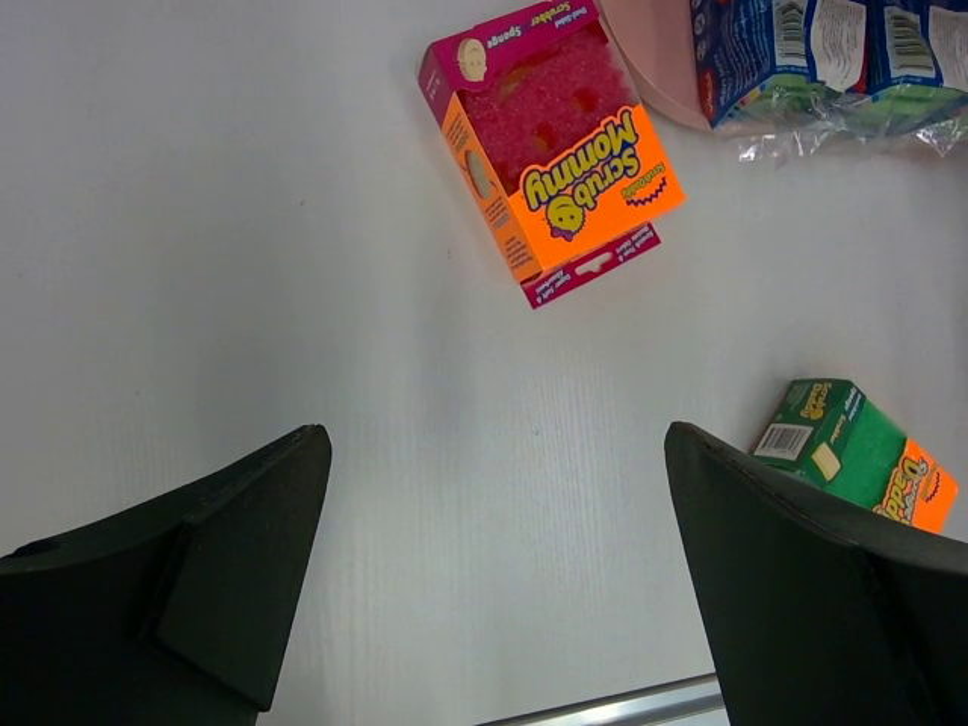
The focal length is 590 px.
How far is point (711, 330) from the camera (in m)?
0.393
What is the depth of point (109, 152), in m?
0.296
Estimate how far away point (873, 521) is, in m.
0.085
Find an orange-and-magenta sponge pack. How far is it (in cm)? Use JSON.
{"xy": [530, 91], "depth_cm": 32.0}
